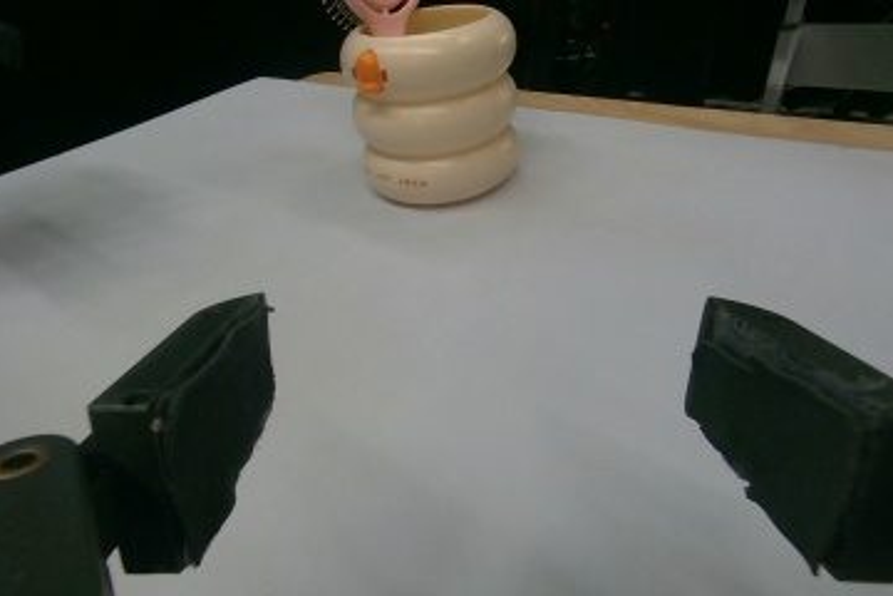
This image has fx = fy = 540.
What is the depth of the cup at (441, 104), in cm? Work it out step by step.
Real size ≈ 9.6 cm
Edges: (355, 124), (514, 88)
Size in the image = √((514 − 355)² + (124 − 88)²) = 163 px
Depth = focal length × real size / size in the image = 540 × 9.6 / 163 = 31.8 cm
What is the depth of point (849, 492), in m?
0.06
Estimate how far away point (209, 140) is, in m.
0.50
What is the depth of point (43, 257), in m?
0.35
